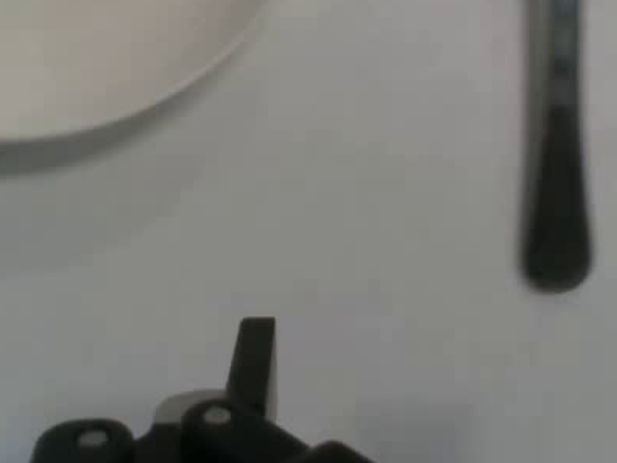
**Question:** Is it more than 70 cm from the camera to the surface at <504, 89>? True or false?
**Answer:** False

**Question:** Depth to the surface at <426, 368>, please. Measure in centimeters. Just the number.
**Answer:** 29.9

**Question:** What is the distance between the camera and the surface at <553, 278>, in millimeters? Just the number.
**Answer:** 301

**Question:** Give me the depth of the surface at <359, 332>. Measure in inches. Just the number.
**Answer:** 11.7

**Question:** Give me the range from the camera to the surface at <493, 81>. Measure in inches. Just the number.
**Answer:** 11.9

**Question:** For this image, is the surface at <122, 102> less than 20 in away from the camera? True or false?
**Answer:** True

